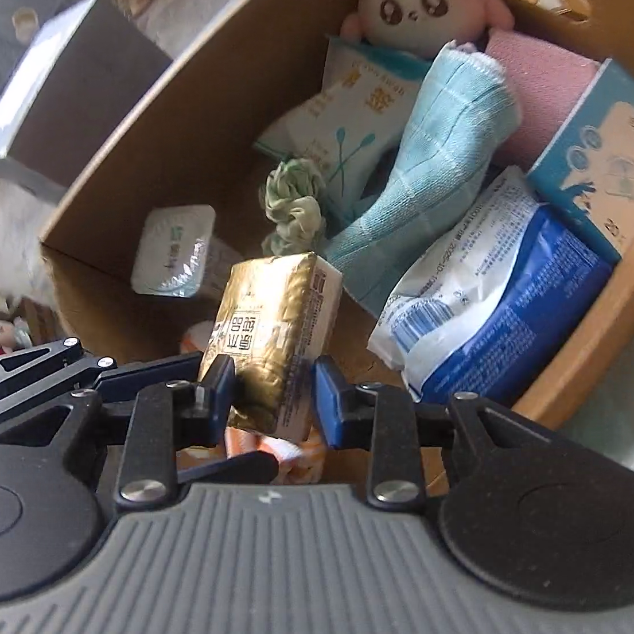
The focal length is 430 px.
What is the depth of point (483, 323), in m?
0.201
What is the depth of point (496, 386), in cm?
19.2
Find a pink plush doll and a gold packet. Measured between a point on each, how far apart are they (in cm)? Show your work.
Pink plush doll: at (418, 2), depth ≈ 27.2 cm
Gold packet: at (278, 310), depth ≈ 13.6 cm
Offset in the image plane ≈ 24.6 cm
Depth offset = 27.2 − 13.6 = 13.6 cm
Distance = √(offset in the image plane² + depth offset²) = √(24.6² + 13.6²) = 28.1 cm
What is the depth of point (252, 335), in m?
0.139
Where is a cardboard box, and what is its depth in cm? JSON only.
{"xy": [182, 146], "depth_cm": 31.0}
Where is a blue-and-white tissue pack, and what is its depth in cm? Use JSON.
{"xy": [482, 312], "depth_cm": 20.5}
